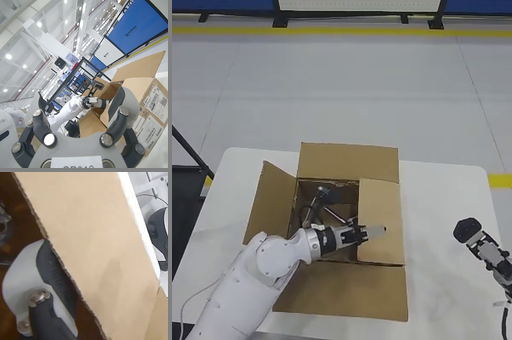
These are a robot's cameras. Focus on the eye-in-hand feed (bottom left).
- point (79, 250) camera range: 0.127 metres
- far object point (61, 224) vs point (128, 293): Point (128, 293)
- d(point (61, 224), point (71, 330)): 0.063 metres
